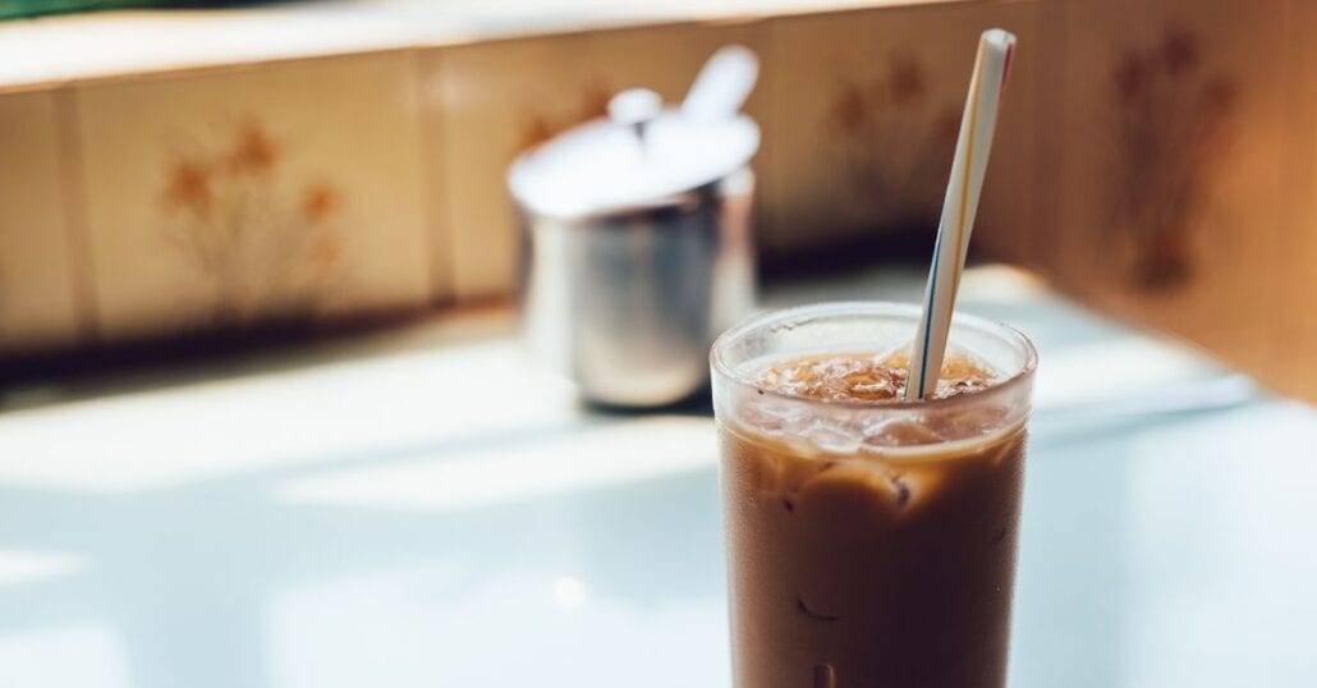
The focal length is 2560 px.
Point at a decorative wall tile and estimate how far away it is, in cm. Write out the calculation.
Position in the image: (256, 192)
Endpoints: (87, 214), (422, 169)
Apparent span = √((422 - 87)² + (214 - 169)²) = 338 px
Physical span ≈ 13.2 cm
Depth = focal length × physical span / apparent span = 2560 × 13.2 / 338 = 100.0 cm
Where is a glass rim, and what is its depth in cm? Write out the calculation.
Position in the image: (870, 311)
Endpoints: (714, 343), (1036, 358)
Apparent span = √((1036 - 714)² + (358 - 343)²) = 322 px
Physical span ≈ 8.7 cm
Depth = focal length × physical span / apparent span = 2560 × 8.7 / 322 = 69.2 cm
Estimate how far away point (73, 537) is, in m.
0.83
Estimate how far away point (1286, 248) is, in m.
1.21
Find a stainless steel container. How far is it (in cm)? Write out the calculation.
Position in the image: (641, 239)
Endpoints: (590, 397), (725, 49)
Apparent span = √((725 - 590)² + (397 - 49)²) = 373 px
Physical span ≈ 13.3 cm
Depth = focal length × physical span / apparent span = 2560 × 13.3 / 373 = 91.3 cm
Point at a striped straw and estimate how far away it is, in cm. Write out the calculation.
Position in the image: (960, 211)
Endpoints: (918, 398), (1000, 30)
Apparent span = √((1000 - 918)² + (398 - 30)²) = 377 px
Physical span ≈ 9.2 cm
Depth = focal length × physical span / apparent span = 2560 × 9.2 / 377 = 62.5 cm
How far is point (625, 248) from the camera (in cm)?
89.4
